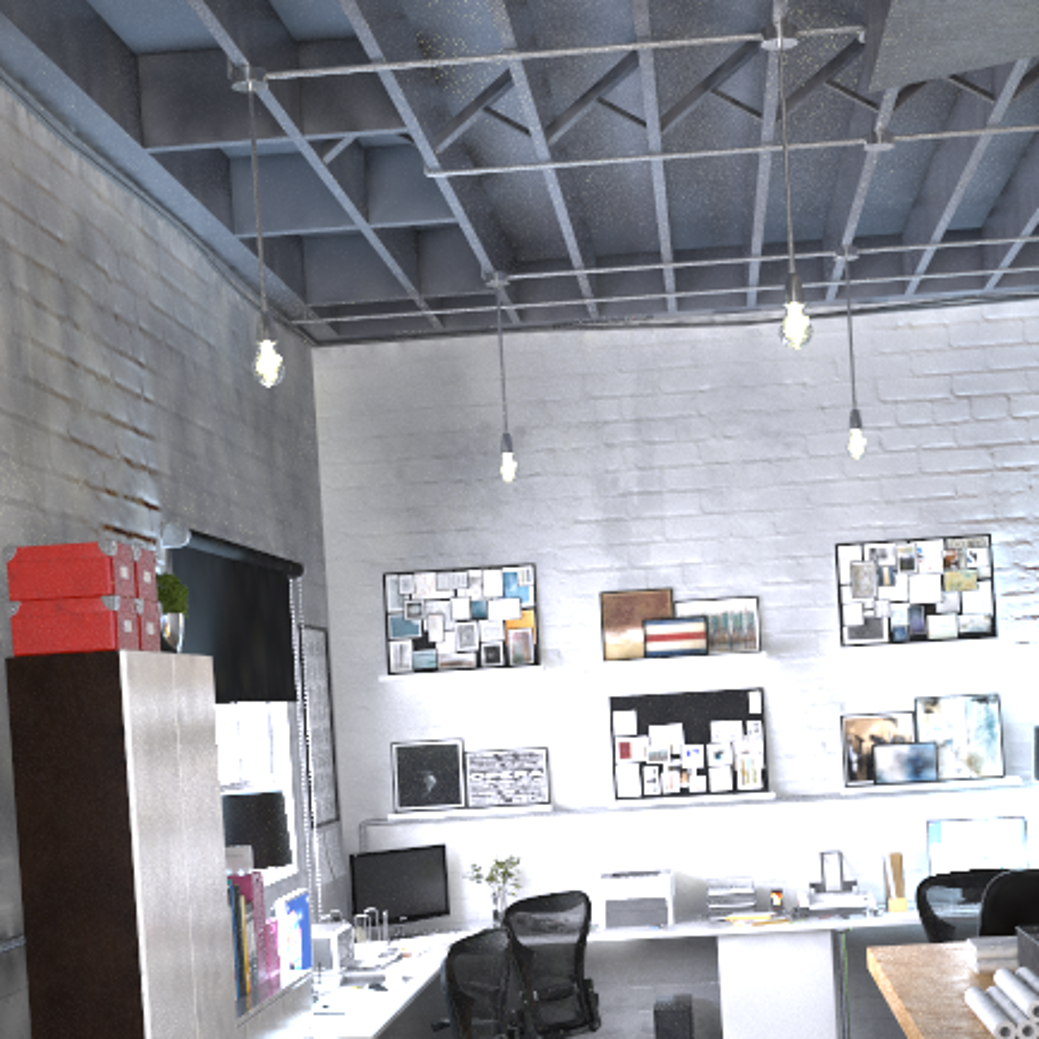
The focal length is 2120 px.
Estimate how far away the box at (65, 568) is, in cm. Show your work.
Edge pixels: (8, 574), (136, 568)
Physical size ≈ 31.0 cm
Size in the image = √((136 − 8)² + (574 − 568)²) = 128 px
Depth = focal length × physical size ÷ size in the image = 2120 × 31.0 ÷ 128 = 513.4 cm
